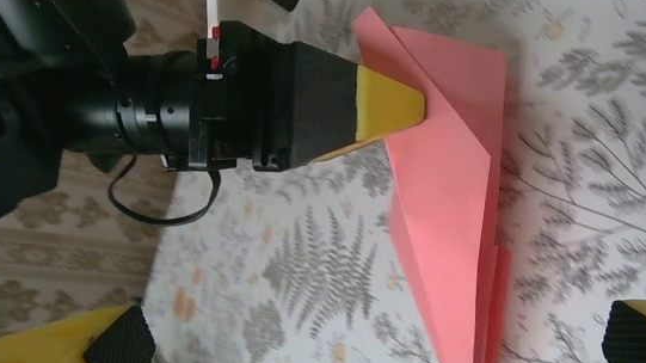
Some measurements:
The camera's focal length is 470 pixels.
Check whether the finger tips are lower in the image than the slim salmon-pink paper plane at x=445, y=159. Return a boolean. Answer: true
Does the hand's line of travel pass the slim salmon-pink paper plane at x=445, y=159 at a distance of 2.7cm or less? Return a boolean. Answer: false
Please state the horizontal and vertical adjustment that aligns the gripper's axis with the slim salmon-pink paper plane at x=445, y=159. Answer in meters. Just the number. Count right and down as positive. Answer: (0.035, 0.029)
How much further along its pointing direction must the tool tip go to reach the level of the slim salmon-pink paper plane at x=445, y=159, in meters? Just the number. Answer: 0.132
